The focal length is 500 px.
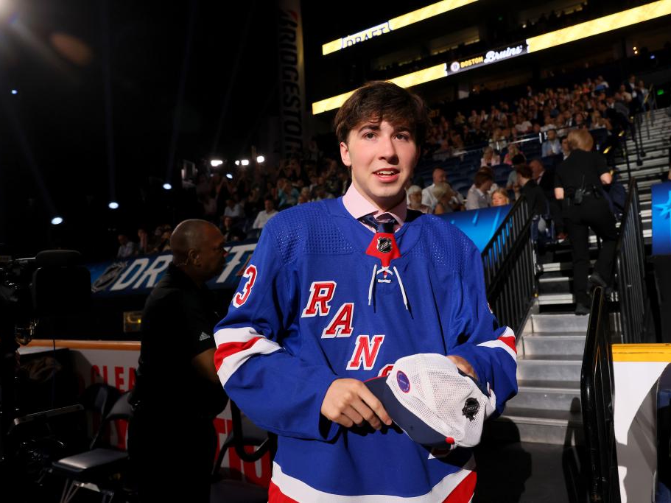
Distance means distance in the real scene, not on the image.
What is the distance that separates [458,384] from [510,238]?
16.7 ft

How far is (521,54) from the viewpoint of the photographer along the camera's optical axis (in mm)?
23446

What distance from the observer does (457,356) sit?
1.08 m

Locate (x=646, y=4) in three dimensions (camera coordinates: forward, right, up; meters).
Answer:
(21.02, 13.18, 10.46)

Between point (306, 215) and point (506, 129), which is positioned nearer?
point (306, 215)

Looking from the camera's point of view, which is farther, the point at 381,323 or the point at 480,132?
the point at 480,132

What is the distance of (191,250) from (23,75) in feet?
45.1

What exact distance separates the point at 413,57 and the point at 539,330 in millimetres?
27186

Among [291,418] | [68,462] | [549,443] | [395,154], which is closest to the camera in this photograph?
[291,418]

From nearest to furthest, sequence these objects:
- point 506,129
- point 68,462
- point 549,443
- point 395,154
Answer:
point 395,154, point 68,462, point 549,443, point 506,129

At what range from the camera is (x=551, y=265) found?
6523mm

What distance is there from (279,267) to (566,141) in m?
6.02

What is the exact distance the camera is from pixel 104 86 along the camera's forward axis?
1573 centimetres

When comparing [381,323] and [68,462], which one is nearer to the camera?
[381,323]

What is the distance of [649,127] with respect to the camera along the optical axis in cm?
1232

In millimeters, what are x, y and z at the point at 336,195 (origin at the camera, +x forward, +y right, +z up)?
(9933, 18, 1102)

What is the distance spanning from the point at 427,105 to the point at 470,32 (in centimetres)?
2987

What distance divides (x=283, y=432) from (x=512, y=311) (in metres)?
4.79

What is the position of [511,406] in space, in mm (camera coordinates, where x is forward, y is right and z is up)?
(4693, 1654, -1460)

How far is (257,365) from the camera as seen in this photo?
1.07 metres

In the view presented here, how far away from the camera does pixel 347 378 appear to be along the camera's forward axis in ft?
3.40

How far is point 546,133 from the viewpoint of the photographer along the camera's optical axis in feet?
37.1

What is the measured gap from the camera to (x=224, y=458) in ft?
11.9
